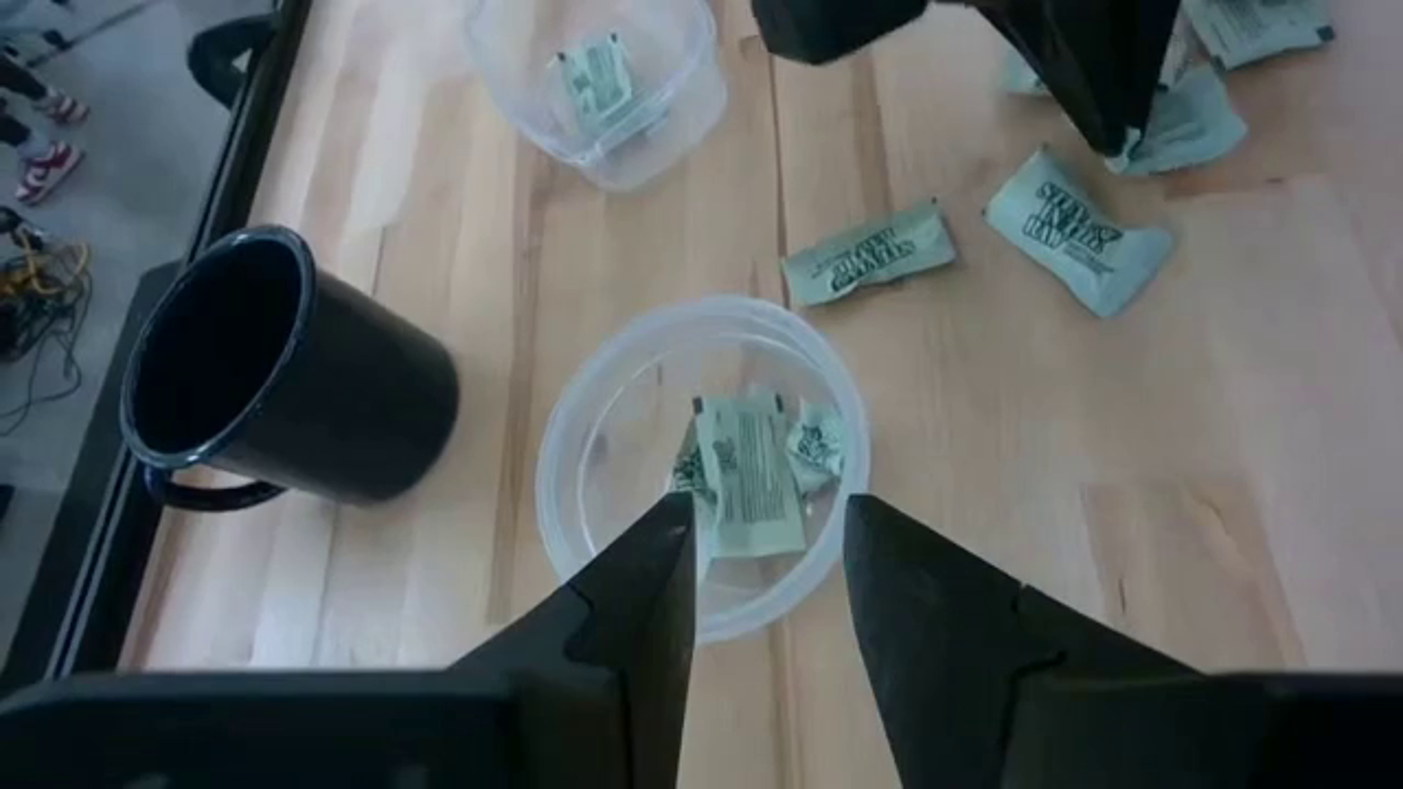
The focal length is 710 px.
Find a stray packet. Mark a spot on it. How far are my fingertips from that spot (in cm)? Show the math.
Where the fingertips would meet: at (773, 524), depth ≈ 11.0 cm
Stray packet: at (1103, 259), depth ≈ 23.0 cm
Ahead = object depth − fingertip depth = 23.0 − 11.0 = 12.0 cm
Right of the fingertips ≈ 11.9 cm
Down from the fingertips ≈ -6.5 cm
Distance = √(ahead² + right² + down²) = √(12.0² + 11.9² + (-6.5)²) = 18.1 cm
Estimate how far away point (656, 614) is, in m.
0.071
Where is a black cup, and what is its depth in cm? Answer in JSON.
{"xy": [290, 386], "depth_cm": 25.0}
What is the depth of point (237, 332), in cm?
30.9
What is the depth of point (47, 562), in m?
1.912
